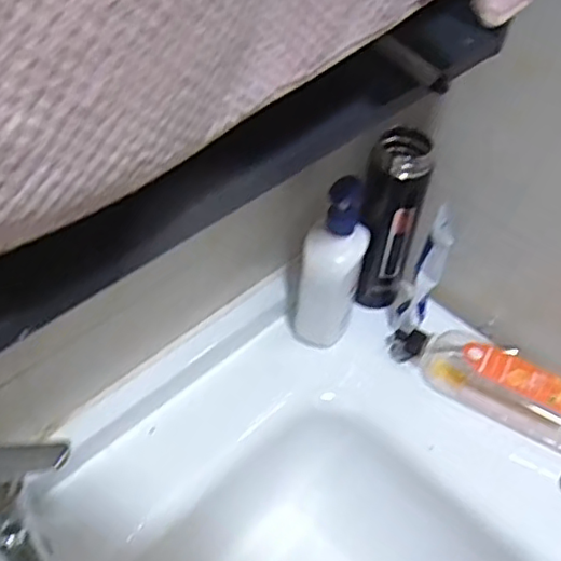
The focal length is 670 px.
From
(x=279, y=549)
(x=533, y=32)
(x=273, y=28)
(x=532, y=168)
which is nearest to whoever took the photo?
(x=273, y=28)

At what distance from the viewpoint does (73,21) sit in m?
0.186

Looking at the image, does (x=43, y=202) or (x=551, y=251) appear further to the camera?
(x=551, y=251)

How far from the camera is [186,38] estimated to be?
21.7 cm

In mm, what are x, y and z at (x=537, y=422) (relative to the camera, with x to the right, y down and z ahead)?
(266, 146, 690)

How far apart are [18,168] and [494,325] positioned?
644mm

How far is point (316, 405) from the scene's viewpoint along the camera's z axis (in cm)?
70.3

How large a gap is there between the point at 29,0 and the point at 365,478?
0.615 m

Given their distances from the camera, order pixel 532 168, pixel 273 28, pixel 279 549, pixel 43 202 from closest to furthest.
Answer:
pixel 43 202
pixel 273 28
pixel 532 168
pixel 279 549

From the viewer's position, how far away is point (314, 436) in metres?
0.709

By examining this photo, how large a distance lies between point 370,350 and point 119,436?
28.6cm

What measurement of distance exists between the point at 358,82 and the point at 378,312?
0.332 m

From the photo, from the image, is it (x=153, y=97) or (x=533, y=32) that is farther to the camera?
(x=533, y=32)

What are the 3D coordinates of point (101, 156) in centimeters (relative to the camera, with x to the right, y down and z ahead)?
(-6.0, -4.1, 22.5)

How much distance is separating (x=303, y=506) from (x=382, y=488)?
0.285 feet

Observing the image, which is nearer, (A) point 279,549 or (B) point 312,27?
(B) point 312,27

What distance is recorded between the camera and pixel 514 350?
2.454 feet

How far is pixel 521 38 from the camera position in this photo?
22.14 inches

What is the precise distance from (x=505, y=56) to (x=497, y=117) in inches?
2.32

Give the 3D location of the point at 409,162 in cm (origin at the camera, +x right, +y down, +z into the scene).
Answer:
(12.4, -11.4, 64.9)

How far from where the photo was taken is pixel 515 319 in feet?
2.412

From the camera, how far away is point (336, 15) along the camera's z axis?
0.308 m

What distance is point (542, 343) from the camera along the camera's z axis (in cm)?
73.1
